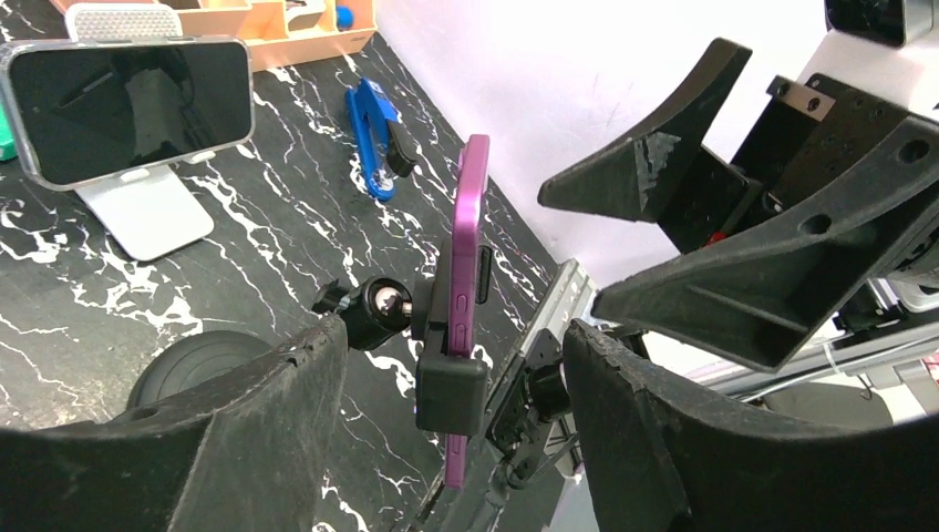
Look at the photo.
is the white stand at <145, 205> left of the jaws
yes

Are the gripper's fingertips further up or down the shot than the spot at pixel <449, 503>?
up

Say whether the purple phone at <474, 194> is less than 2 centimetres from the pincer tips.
no

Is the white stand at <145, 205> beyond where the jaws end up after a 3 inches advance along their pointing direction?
yes

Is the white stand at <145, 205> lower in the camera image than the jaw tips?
no

